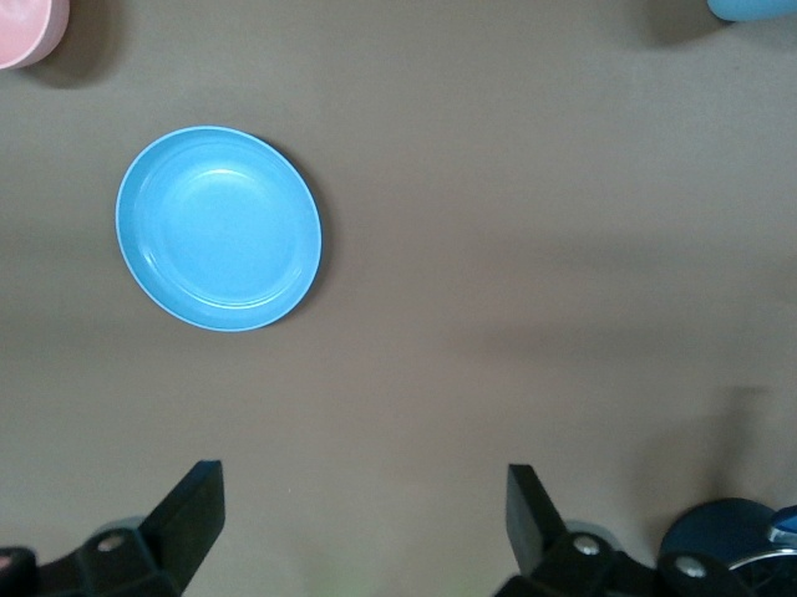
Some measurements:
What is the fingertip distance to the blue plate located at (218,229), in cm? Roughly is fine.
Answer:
38 cm.
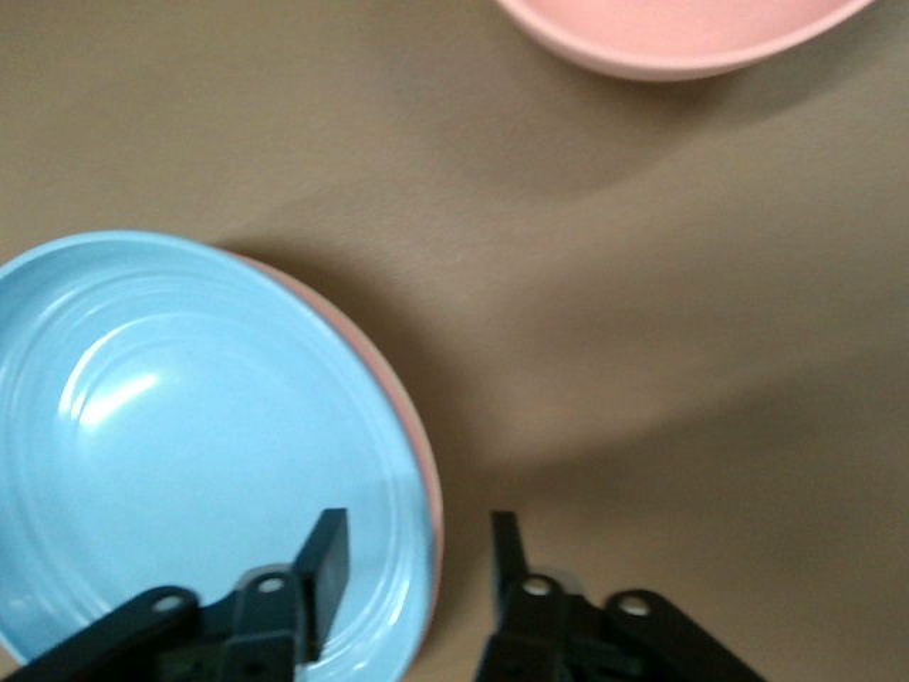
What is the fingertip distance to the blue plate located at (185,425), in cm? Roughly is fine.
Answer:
11 cm.
